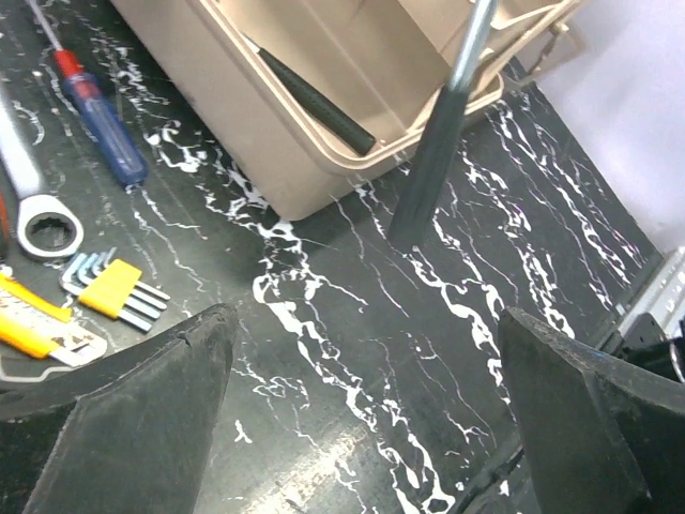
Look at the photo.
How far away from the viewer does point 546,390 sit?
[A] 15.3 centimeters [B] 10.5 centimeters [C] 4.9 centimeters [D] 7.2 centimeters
[B]
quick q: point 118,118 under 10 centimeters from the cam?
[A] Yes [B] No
[B]
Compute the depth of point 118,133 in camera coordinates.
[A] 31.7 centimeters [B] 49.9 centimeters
[A]
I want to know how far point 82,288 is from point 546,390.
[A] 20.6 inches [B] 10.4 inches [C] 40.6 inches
[B]
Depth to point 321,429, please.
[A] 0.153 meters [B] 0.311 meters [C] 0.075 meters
[B]
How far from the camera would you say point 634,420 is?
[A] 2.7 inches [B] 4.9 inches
[A]
